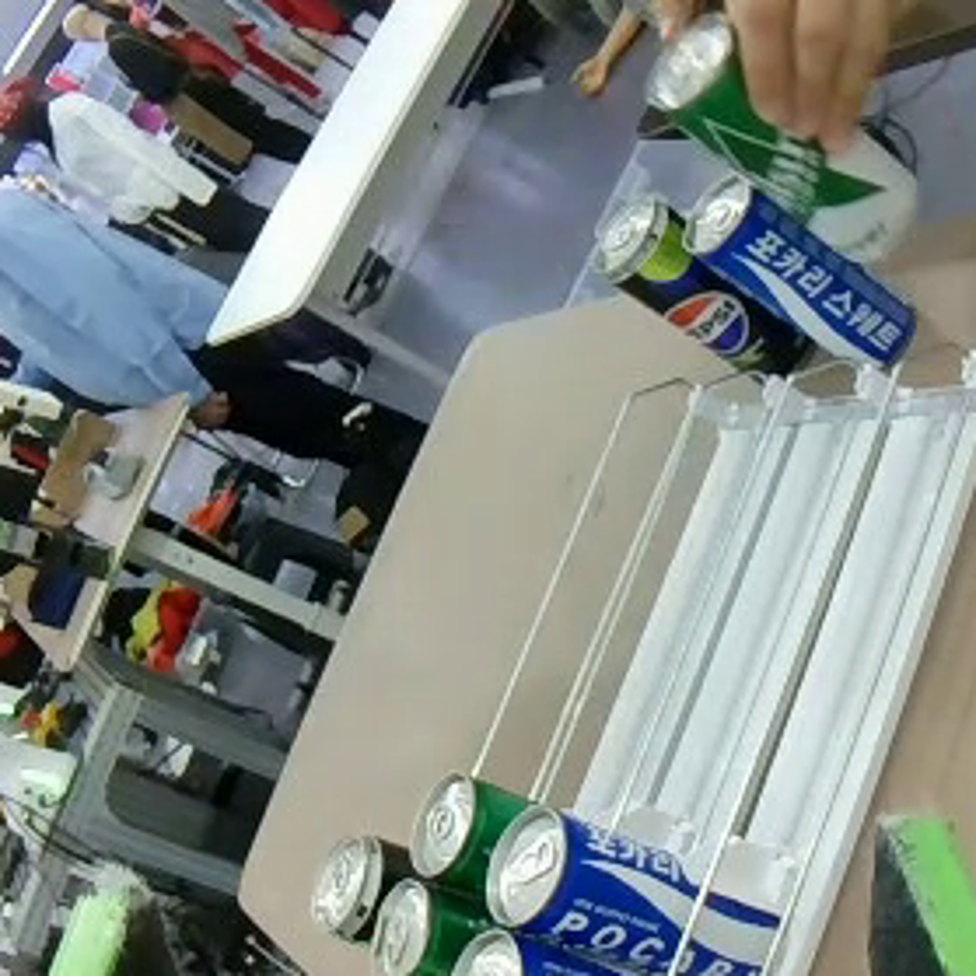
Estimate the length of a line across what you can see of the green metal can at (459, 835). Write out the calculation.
Actual span ~ 4.8 cm
Endpoints: (437, 880), (484, 786)
Span in pixels = sqrt((484 - 437)**2 + (880 - 786)**2) = 105 px
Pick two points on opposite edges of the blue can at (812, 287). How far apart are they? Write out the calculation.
Actual span ~ 13.7 cm
Endpoints: (699, 201), (900, 354)
Span in pixels = sqrt((900 - 699)**2 + (354 - 201)**2) = 253 px
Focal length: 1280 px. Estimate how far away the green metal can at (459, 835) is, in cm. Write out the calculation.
Depth = focal length * actual span / span in pixels = 1280 * 4.8 / 105 = 58.5 cm
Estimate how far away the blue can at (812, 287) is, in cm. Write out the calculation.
Depth = focal length * actual span / span in pixels = 1280 * 13.7 / 253 = 69.3 cm
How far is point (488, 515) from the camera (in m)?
1.026
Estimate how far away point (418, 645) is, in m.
1.027
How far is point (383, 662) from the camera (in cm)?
106.8
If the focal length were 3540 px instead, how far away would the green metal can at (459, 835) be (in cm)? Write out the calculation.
Depth = focal length * actual span / span in pixels = 3540 * 4.8 / 105 = 161.8 cm
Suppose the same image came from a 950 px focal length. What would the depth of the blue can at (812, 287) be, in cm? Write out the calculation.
Depth = focal length * actual span / span in pixels = 950 * 13.7 / 253 = 51.4 cm
